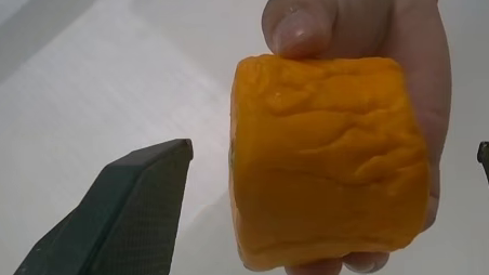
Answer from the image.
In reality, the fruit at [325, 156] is 4.9 cm wide.
